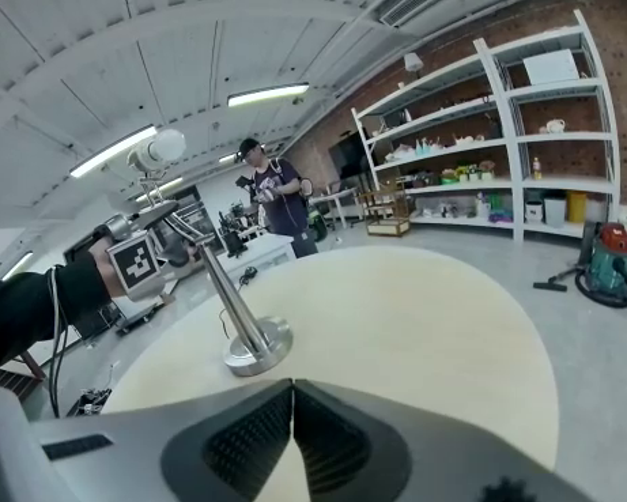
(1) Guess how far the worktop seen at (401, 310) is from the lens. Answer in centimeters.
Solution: about 37.5 centimeters
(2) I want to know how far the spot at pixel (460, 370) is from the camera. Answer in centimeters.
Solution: about 21.3 centimeters
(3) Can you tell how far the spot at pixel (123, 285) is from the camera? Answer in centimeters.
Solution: about 16.9 centimeters
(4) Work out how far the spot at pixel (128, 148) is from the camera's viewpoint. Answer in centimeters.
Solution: about 252.1 centimeters
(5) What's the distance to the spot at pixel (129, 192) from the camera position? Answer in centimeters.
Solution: about 392.4 centimeters
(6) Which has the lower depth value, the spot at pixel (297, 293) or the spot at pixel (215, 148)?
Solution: the spot at pixel (297, 293)
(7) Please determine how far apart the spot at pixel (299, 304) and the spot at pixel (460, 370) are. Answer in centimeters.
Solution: about 39.4 centimeters
